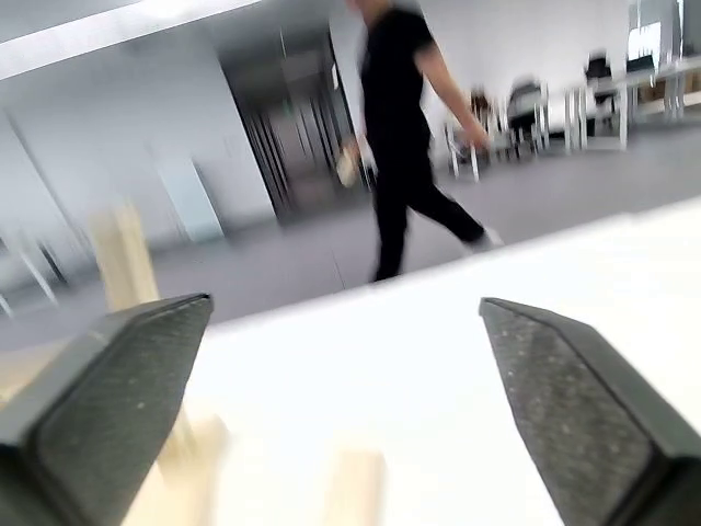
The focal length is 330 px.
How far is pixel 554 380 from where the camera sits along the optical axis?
0.066m

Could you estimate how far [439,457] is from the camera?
0.808 ft

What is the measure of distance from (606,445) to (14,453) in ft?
0.287

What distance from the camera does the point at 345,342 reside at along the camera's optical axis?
1.359ft

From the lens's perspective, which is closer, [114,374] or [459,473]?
[114,374]

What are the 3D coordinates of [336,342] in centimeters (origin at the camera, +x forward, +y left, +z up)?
(41.9, 1.5, -7.7)

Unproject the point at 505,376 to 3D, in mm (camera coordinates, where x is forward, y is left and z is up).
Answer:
(84, -39, -24)

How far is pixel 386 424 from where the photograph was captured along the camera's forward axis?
0.938ft

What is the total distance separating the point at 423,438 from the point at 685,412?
7.15 inches

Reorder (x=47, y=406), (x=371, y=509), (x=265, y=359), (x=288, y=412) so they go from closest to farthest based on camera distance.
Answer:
(x=47, y=406) < (x=371, y=509) < (x=288, y=412) < (x=265, y=359)

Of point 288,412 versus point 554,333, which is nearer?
point 554,333

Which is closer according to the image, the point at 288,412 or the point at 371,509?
the point at 371,509

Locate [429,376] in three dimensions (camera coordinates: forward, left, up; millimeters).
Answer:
(326, -80, -93)

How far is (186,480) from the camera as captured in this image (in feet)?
0.930

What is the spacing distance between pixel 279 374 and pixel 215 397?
0.247ft

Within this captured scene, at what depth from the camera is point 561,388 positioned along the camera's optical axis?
0.064m

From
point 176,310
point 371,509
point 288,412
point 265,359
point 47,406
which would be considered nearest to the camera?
point 47,406

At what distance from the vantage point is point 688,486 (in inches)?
1.70

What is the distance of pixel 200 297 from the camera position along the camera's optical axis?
89 mm

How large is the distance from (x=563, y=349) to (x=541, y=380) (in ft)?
0.033

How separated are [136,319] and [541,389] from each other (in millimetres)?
85

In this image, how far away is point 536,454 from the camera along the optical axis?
73mm

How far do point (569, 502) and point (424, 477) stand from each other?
197mm
